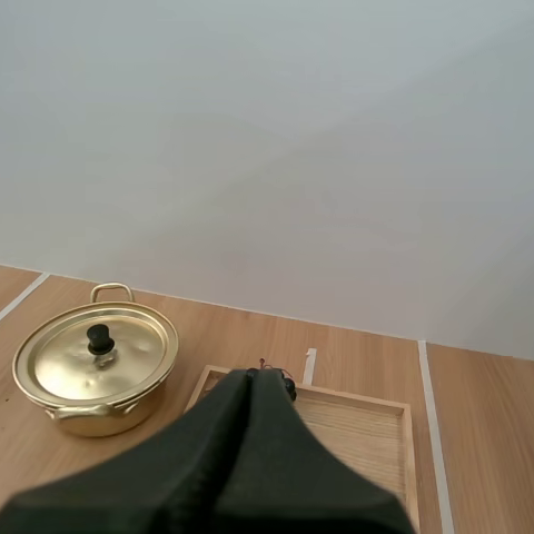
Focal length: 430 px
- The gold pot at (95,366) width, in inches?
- 6.5 inches
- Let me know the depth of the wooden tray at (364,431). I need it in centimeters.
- 50.9 centimeters
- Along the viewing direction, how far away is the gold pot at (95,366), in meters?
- 0.461 meters
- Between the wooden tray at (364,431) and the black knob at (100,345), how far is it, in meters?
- 0.317 meters
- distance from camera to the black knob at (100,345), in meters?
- 0.472 meters
